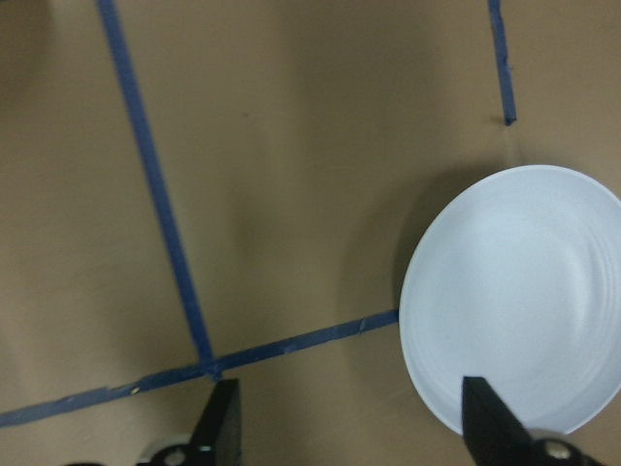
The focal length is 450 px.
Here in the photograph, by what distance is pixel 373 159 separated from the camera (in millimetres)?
329

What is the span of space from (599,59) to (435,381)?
28.8 cm

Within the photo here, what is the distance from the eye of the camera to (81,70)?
282 millimetres

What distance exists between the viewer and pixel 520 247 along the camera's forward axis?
0.36 metres

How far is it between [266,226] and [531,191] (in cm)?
20.9

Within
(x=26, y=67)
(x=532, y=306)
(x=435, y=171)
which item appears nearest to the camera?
(x=26, y=67)

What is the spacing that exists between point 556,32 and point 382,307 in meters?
0.25

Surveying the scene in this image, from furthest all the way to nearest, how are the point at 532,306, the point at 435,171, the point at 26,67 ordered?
the point at 532,306 → the point at 435,171 → the point at 26,67

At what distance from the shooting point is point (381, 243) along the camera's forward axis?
13.26 inches

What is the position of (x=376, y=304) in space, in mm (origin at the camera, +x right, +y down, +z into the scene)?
(47, 55, 342)

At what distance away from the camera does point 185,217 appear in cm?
30.5

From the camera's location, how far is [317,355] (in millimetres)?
336

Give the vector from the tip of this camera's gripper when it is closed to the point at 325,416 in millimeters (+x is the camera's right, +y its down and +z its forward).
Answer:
(-4, 82, 183)

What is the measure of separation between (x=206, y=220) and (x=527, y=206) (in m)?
0.25

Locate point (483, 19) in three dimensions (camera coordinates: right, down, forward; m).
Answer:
(0.127, -0.159, 0.336)

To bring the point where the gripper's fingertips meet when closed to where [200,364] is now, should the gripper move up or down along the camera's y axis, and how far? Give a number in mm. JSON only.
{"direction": "down", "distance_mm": 35}

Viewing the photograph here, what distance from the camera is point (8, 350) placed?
291mm

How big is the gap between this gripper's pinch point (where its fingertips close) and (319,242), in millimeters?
174

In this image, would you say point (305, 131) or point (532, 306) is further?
point (532, 306)

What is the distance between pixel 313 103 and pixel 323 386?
8.24 inches

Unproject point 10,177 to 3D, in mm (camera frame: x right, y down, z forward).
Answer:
(-191, -34, 280)

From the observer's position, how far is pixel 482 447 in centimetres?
13.1

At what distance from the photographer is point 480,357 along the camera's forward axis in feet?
1.19

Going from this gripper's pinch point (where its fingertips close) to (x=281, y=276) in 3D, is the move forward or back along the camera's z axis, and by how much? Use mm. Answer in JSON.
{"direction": "forward", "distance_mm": 163}

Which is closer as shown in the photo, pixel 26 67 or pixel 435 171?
pixel 26 67

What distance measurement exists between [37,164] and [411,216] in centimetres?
25.7

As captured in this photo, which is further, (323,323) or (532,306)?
(532,306)
